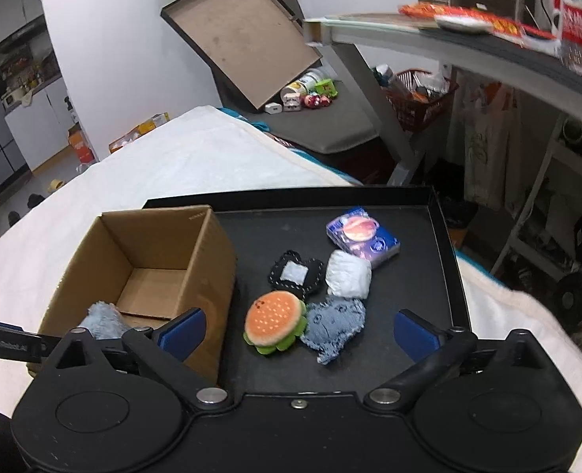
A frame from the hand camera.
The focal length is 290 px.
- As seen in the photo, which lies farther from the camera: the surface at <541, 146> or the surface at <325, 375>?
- the surface at <541, 146>
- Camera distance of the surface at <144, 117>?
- about 137.5 cm
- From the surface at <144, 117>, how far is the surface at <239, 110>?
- about 98.5 cm
